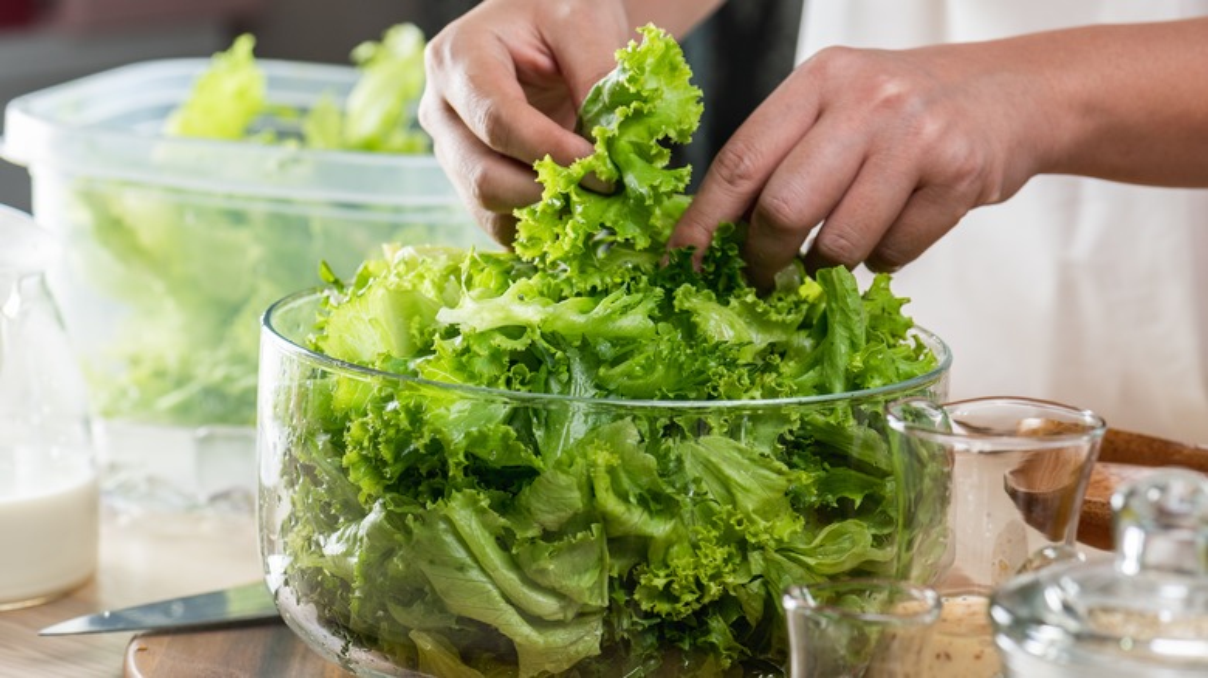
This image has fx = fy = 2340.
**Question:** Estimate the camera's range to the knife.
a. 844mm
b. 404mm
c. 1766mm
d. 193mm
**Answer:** a.

